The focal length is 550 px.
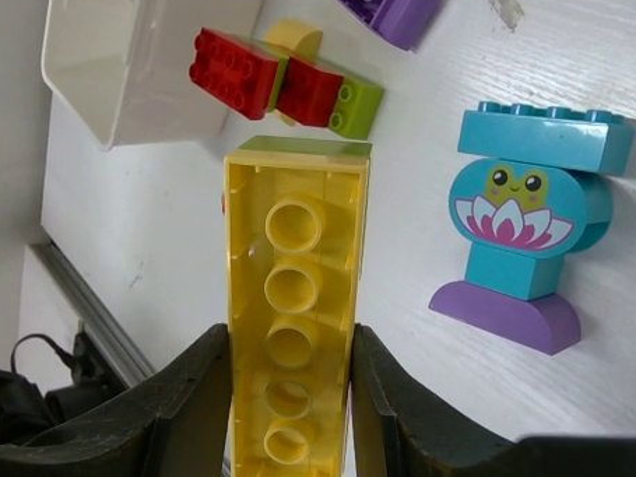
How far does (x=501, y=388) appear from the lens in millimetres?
278

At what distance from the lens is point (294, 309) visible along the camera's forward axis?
0.129 m

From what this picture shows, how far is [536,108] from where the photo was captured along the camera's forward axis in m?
0.237

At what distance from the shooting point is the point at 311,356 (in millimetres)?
134

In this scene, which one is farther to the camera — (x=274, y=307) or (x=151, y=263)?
(x=151, y=263)

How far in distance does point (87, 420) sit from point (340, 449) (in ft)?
0.264

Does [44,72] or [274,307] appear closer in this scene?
[274,307]

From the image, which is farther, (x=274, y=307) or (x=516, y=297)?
(x=516, y=297)

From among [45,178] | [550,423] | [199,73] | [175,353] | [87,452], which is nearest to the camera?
[87,452]

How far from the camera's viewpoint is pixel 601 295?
24.2cm

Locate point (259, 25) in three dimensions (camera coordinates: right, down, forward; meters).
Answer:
(-0.042, -0.150, 0.395)

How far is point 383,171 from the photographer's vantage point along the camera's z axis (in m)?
0.325

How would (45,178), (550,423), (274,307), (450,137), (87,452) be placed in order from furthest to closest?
(45,178), (450,137), (550,423), (274,307), (87,452)

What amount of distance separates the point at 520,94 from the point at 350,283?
0.591ft

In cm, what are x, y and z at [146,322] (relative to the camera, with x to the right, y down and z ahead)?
(-17.3, 8.4, 54.5)

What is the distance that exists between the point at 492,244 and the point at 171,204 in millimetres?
329

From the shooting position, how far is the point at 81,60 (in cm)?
46.2

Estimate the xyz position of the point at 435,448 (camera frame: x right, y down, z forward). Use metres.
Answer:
(0.015, 0.026, 0.068)

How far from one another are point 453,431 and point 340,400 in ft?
0.220

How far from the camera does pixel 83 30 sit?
1.474ft

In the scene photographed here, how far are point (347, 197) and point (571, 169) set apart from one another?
0.142 meters

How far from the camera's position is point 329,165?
0.385 feet

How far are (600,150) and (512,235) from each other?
1.90 inches
